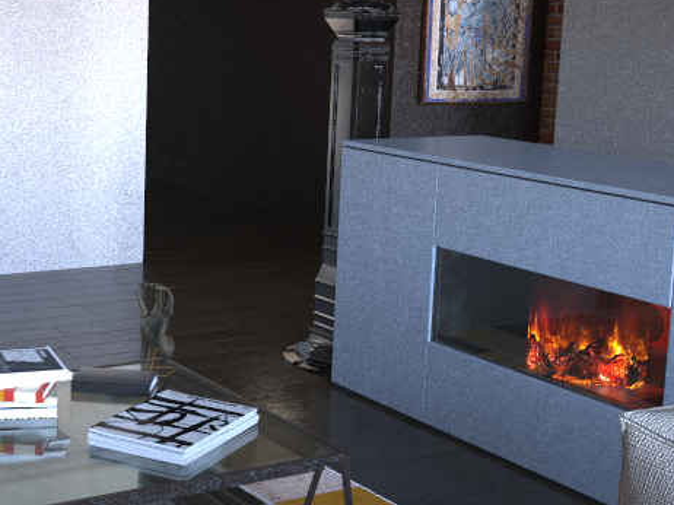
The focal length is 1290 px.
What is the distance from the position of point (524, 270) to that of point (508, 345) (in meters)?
0.23

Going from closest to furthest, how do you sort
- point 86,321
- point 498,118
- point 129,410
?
point 129,410
point 86,321
point 498,118

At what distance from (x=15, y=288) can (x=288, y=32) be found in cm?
289

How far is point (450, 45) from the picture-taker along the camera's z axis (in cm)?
719

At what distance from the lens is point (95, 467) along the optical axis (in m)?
2.40

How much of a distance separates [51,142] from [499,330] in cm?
291

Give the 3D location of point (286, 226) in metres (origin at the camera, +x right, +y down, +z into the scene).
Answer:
(-0.30, -0.15, 7.58)

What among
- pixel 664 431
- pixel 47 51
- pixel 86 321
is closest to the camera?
pixel 664 431

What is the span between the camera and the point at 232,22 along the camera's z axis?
834cm

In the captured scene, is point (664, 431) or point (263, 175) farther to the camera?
point (263, 175)

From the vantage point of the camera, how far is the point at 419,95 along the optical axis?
7165 millimetres

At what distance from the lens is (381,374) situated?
13.8 feet

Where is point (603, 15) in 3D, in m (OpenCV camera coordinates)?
(1.28, -1.15, 6.39)

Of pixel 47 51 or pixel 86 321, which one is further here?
pixel 47 51

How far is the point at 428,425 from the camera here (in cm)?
406

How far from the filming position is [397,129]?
7149 millimetres

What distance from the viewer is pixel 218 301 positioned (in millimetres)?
5601

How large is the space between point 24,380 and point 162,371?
46cm

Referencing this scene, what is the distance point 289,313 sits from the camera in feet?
17.9

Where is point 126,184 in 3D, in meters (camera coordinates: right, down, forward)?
(-1.02, -0.33, 6.22)

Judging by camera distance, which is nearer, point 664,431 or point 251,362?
point 664,431

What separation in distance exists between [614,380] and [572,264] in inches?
12.5

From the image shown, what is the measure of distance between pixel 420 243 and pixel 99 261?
8.57 ft
